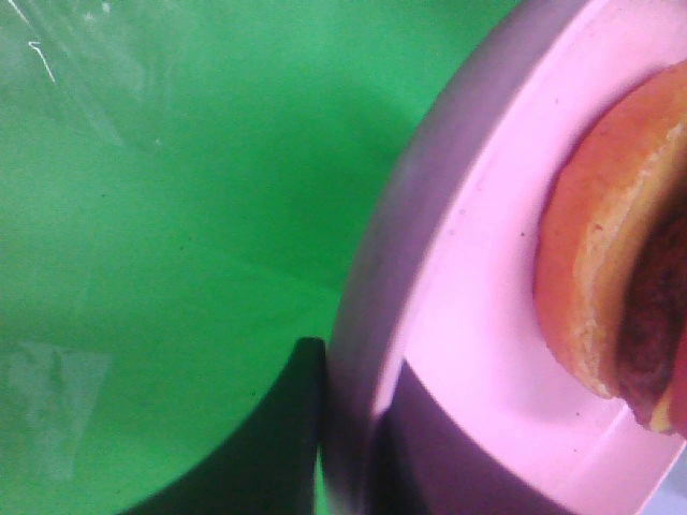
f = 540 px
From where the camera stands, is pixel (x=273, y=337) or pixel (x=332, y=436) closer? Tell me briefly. I'd say pixel (x=332, y=436).
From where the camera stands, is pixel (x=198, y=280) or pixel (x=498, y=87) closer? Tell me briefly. I'd say pixel (x=498, y=87).
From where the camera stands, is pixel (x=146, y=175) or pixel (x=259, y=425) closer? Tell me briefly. I'd say pixel (x=259, y=425).
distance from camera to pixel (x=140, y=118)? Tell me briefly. Depth: 206 mm.
